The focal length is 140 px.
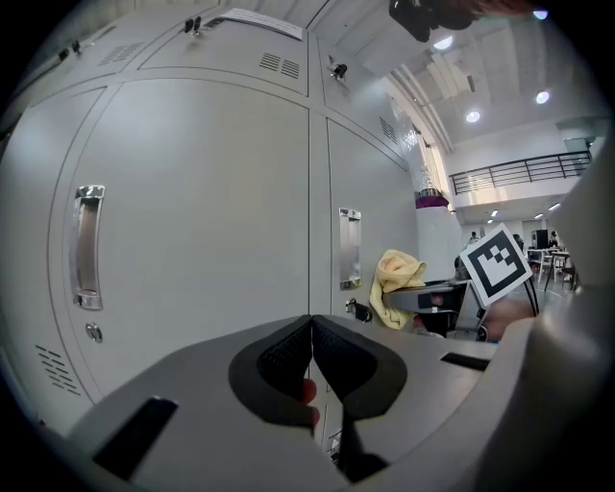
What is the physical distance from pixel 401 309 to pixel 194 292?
0.820ft

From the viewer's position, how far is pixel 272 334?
0.075 meters

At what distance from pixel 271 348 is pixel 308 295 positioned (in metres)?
0.091

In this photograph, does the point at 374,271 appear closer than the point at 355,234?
No

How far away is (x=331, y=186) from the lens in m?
0.172

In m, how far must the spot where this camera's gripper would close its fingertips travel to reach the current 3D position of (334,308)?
0.070

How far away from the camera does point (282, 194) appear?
0.138 metres

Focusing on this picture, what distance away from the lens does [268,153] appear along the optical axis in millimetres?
131

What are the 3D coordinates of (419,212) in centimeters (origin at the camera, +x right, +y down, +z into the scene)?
(30.3, -9.0, 33.7)

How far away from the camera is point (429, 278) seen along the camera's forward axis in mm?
313

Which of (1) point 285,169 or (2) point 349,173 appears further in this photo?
(2) point 349,173

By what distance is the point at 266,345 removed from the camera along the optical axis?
6.4 centimetres

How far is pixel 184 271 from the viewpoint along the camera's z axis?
0.305 feet

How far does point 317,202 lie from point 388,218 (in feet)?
0.513

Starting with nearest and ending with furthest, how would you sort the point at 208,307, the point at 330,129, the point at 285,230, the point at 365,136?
the point at 208,307
the point at 285,230
the point at 330,129
the point at 365,136

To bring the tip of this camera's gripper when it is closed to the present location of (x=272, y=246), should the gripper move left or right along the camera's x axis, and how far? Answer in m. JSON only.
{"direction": "left", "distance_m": 0.042}

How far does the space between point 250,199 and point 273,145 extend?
6.7 cm

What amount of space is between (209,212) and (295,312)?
124mm

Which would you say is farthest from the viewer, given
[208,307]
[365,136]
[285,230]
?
[365,136]

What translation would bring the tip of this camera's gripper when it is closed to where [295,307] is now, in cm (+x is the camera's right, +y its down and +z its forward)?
(-2.2, 1.0, 3.3)

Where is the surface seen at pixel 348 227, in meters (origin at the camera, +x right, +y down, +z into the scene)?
(0.052, -0.024, 0.185)

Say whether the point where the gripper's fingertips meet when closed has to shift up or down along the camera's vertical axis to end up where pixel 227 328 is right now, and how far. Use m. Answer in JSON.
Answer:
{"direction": "down", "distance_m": 0.019}

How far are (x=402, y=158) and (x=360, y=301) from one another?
14.31 inches

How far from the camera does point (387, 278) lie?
0.180m

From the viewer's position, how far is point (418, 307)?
149mm

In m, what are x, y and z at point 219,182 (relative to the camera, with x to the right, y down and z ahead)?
(-0.077, -0.055, 0.108)
